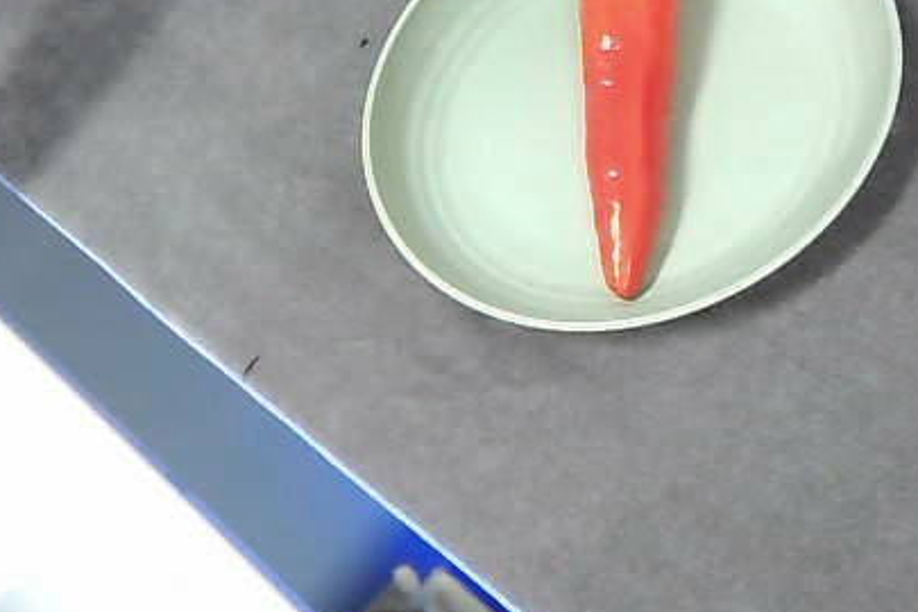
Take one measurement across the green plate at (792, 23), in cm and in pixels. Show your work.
Actual size ≈ 19.8 cm
Opposite edges: (369, 179), (899, 38)
Size in the image = √((899 − 369)² + (179 − 38)²) = 548 px
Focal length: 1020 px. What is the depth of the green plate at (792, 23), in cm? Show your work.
Depth = focal length × actual size ÷ size in the image = 1020 × 19.8 ÷ 548 = 36.9 cm
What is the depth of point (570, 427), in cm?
37.0
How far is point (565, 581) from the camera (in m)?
0.352
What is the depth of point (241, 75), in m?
0.477
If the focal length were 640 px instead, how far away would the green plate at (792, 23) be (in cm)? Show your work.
Depth = focal length × actual size ÷ size in the image = 640 × 19.8 ÷ 548 = 23.1 cm
